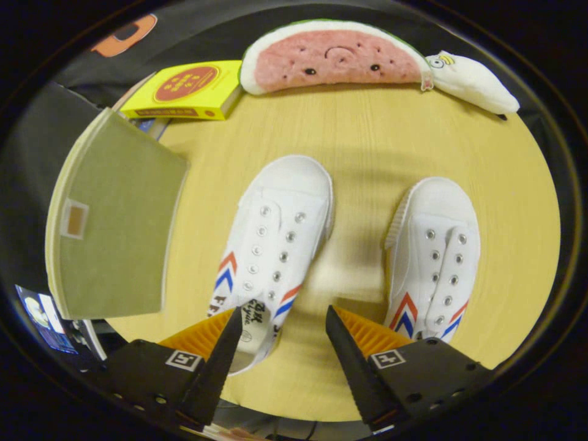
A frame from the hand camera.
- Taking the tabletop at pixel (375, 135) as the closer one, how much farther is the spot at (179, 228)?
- around 32 millimeters
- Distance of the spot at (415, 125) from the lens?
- around 194 millimeters
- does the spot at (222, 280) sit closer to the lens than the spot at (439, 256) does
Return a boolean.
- false
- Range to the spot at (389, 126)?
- around 202 millimeters
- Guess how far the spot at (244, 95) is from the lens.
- around 271 millimeters
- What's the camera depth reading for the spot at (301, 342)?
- around 163 millimeters
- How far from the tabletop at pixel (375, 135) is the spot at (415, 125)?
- around 69 millimeters
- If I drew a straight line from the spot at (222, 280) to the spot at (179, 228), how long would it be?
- around 128 millimeters
